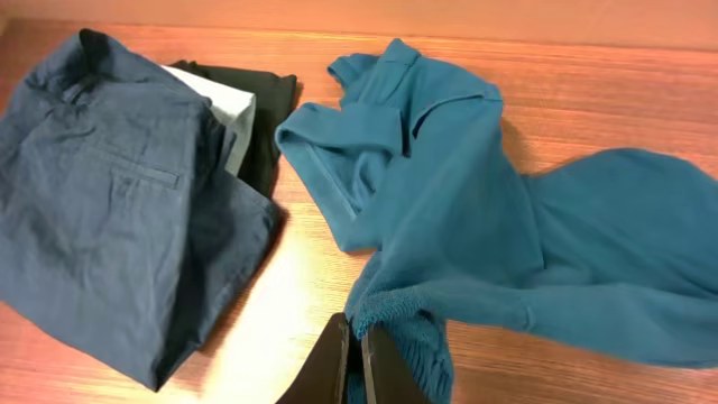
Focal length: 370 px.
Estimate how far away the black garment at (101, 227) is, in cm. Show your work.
True span ~ 25.5 cm
Opposite edges: (35, 323), (195, 94)
Span in pixels = sqrt((195 - 35)**2 + (323 - 94)**2) = 279 px
Distance from the camera = focal length * true span / span in pixels = 370 * 25.5 / 279 = 33.8 cm
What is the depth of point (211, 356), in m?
0.361
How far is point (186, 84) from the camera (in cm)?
40.5
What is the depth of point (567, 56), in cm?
44.1
